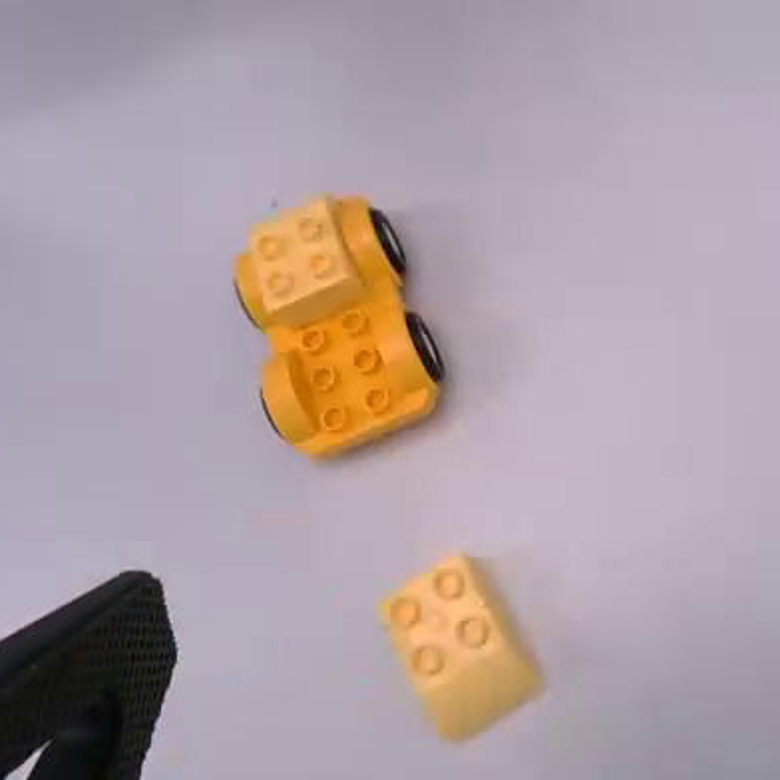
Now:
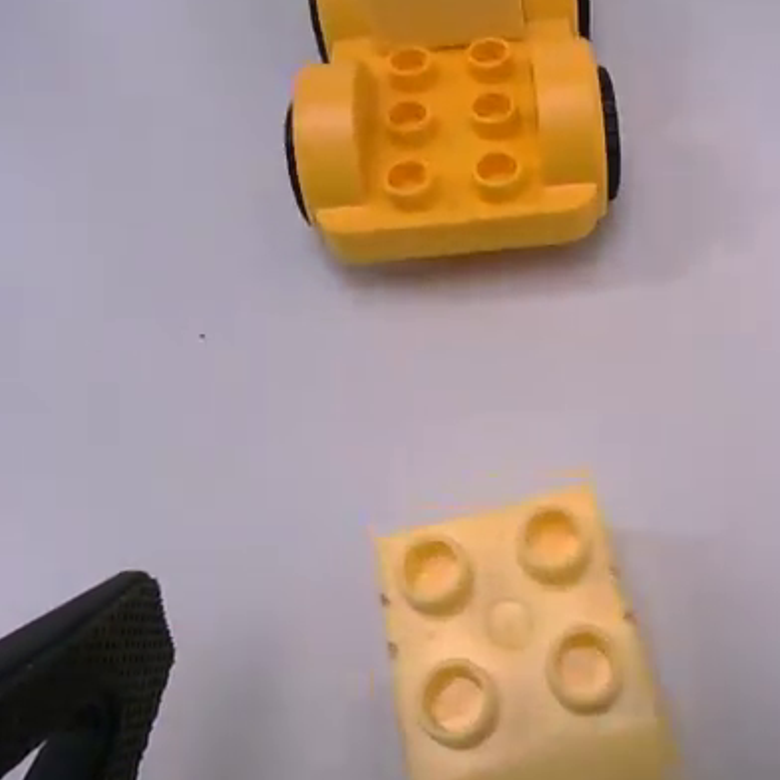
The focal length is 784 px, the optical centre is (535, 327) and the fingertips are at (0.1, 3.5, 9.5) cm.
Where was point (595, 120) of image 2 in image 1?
[415, 359]
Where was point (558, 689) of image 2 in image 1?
[463, 641]
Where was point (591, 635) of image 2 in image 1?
[471, 617]
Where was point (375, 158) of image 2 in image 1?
[313, 408]
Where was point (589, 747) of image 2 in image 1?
[480, 660]
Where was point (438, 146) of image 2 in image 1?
[343, 389]
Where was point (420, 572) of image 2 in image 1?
[399, 612]
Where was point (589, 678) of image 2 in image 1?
[475, 634]
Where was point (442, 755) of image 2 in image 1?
[426, 679]
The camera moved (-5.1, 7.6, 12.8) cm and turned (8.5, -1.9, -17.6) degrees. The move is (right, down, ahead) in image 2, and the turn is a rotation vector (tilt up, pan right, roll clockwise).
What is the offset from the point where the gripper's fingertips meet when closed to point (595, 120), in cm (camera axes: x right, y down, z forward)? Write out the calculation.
Match in image 1: (415, 359)
Lens distortion: small
Corrected for the turn = (415, 359) rotated by (-8.5, 1.9, 17.6) degrees = (418, 440)
Shift in y = 440 - 120 = 320 px
Pixels from centre = 440 - 327 = 113 px
Depth = (focal length × move down - pixels from centre × move ahead) / shift = (784 × 7.6 - 113 × 12.8) / 320 = (5958.4 - 1446.4) / 320 = 4512 / 320 = 14.1 cm
Right of the camera = (x - centre x) × depth / focal length = (595 - 535) × 14.1 / 784 = 1.1 cm
Down from the camera = (y - centre y) × depth / focal length = (120 - 327) × 14.1 / 784 = -3.7 cm
Offset = (right, down, depth) - fingertips = (1.1, -3.7, 14.1) - (0.1, 3.5, 9.5) = (1.0, -7.2, 4.6) cm
Between the fingers? no
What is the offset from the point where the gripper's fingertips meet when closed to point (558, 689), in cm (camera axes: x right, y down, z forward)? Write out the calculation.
Match in image 1: (463, 641)
Lens distortion: small
Corrected for the turn = (463, 641) rotated by (-8.5, 1.9, 17.6) degrees = (368, 746)
Shift in x = 368 - 558 = -190 px
Pixels from centre = 368 - 535 = -167 px
Depth = (focal length × move right - pixels from centre × move ahead) / shift = (784 × (-5.1) - (-167) × 12.8) / (-190) = (-3998.4 - (-2137.6)) / (-190) = -1860.8 / (-190) = 9.8 cm
Right of the camera = (x - centre x) × depth / focal length = (558 - 535) × 9.8 / 784 = 0.3 cm
Down from the camera = (y - centre y) × depth / focal length = (689 - 327) × 9.8 / 784 = 4.5 cm
Offset = (right, down, depth) - fingertips = (0.3, 4.5, 9.8) - (0.1, 3.5, 9.5) = (0.2, 1.0, 0.3) cm
Between the fingers? maybe
